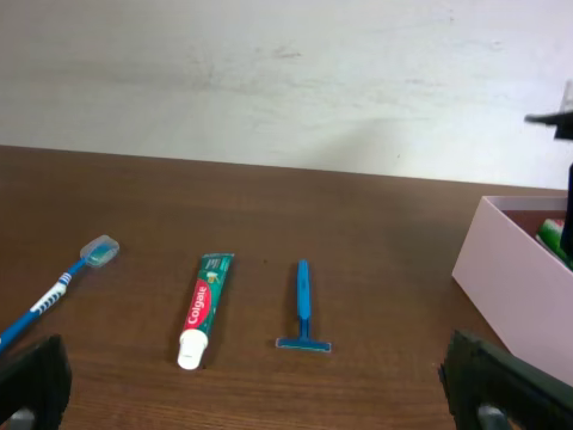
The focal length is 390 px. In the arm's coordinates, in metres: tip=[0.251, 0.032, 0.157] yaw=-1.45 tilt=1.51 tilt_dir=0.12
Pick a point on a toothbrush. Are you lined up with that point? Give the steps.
Toothbrush: at (32, 317)
Where the gripper would land if it went straight down: below the picture
Gap right in the picture ≈ -0.178 m
Gap up in the picture ≈ 0.166 m
Picture right, in the arm's axes = (cos(yaw), sin(yaw)) = (cos(-1.45), sin(-1.45)) = (0.121, -0.993)
Picture up, in the arm's axes = (-sin(yaw), cos(yaw)) = (0.993, 0.121)
Move = gap right · picture right + gap up · picture up = -0.178 · (0.121, -0.993) + 0.166 · (0.993, 0.121) = (0.143, 0.197) m
New position = tip + move = (0.251, 0.032) + (0.143, 0.197) = (0.394, 0.229) m
Length of the move = √(0.143² + 0.197²) = 0.243 m
Lined up (within 0.02 m)? 0.243 ≥ 0.02, so no
